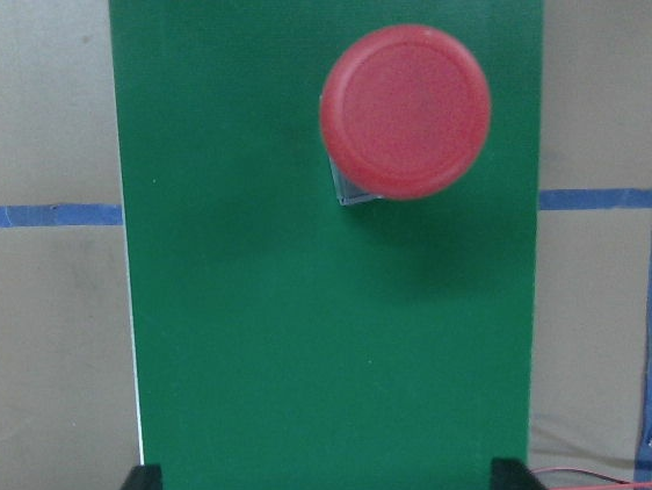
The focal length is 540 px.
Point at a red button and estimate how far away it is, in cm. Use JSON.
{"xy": [405, 109], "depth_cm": 12.7}
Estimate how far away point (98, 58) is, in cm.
25.2
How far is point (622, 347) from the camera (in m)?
0.278
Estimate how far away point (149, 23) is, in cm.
18.3
